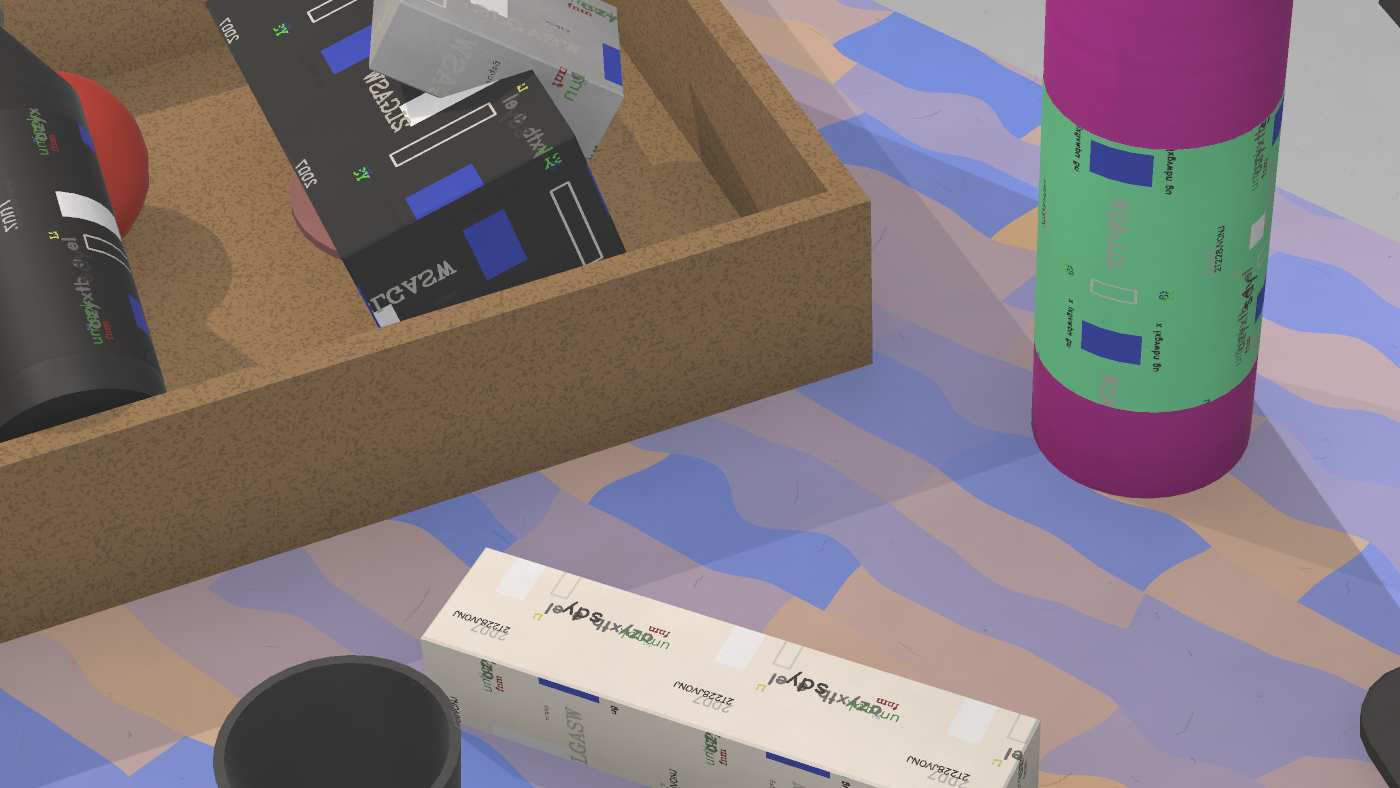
Please report the distance between the lens and the spot at <609, 458>. Measure in centimetres. Round it. 109 cm
Where along the depth axis is the spot at <660, 330>, counting from the camera? Measure in centimetres. Round it. 107 cm
Guess how far the spot at <77, 599> is from the lens. Measure in centimetres. Round it. 104 cm
What is the Euclidean distance between the spot at <609, 458> and the box at pixel <506, 48>? Measure in centimetres. Round it. 15 cm
